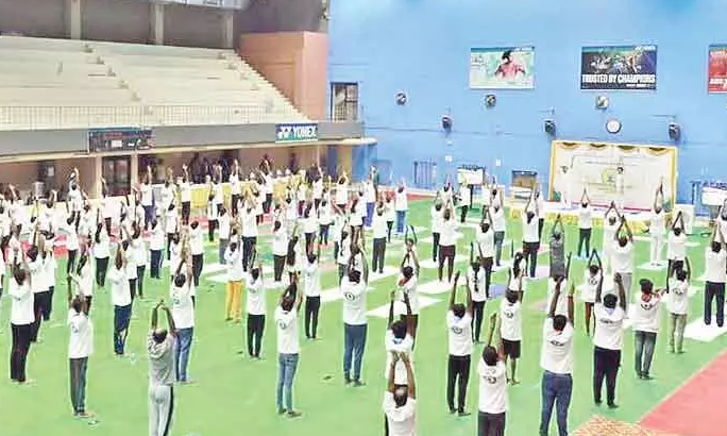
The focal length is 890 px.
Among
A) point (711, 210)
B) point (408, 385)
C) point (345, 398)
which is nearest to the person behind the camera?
point (408, 385)

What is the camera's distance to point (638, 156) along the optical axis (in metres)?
30.9

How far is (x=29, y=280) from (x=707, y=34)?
972 inches

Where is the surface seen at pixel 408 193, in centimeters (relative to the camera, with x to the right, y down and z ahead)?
(177, -102, 3591)

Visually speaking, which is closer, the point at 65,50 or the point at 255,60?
the point at 65,50

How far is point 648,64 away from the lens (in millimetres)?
30560

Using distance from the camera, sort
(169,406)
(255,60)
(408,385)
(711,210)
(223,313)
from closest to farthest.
1. (408,385)
2. (169,406)
3. (223,313)
4. (711,210)
5. (255,60)

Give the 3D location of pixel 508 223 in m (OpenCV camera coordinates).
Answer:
(4.45, 0.16, 28.11)

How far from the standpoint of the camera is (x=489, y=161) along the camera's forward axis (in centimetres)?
3408

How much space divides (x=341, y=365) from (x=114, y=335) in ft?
11.5

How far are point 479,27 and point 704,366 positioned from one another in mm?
22114

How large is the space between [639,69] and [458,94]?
6.79 meters

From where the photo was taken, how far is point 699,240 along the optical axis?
2561cm

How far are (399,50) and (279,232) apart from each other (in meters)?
20.3

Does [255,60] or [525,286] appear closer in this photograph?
[525,286]

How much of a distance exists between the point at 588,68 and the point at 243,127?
12.3m

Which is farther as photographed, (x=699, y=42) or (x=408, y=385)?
(x=699, y=42)

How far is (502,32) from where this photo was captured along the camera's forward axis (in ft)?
109

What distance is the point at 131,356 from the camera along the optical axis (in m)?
13.2

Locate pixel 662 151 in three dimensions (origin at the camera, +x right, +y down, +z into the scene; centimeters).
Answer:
(984, -223, 3043)

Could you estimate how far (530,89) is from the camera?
3286cm

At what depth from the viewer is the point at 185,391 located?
38.9ft

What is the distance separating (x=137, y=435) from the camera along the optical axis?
10.2 meters
